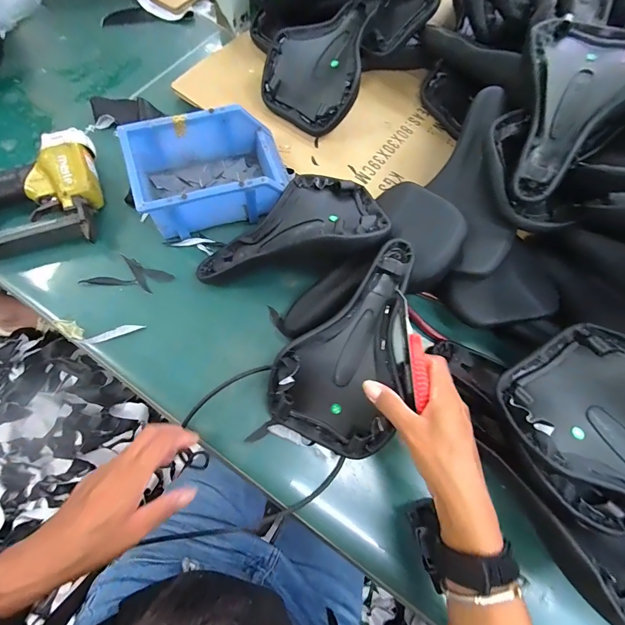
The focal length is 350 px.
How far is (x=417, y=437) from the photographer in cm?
28.3

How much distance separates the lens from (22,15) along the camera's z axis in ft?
1.822

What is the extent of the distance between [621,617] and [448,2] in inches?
33.91

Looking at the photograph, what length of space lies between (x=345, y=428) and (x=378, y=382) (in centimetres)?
6.9

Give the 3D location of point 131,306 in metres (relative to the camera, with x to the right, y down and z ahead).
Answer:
(-0.212, -0.008, 0.411)

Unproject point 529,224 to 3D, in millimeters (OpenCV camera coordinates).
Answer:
(223, -90, 361)

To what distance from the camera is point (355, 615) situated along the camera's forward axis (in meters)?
0.461

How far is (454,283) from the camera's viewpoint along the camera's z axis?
0.397 meters

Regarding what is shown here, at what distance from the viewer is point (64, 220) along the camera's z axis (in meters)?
0.408

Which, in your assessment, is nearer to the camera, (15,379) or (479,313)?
(479,313)

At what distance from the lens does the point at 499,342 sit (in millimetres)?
429

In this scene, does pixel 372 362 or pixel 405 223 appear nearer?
pixel 372 362

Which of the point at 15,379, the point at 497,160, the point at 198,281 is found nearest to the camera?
the point at 497,160

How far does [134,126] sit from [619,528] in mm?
625

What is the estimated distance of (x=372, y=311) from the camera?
1.173ft

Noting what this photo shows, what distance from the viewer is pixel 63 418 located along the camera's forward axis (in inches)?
35.30

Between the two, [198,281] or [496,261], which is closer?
[496,261]

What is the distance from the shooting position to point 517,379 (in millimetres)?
341

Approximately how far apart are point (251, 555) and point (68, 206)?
49.0cm

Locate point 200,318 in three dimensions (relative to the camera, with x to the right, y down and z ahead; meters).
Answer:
(-0.131, 0.008, 0.413)

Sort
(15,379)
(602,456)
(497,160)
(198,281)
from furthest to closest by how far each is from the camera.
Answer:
(15,379) > (198,281) > (497,160) > (602,456)

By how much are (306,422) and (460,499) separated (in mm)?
159

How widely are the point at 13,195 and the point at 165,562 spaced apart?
1.539 feet
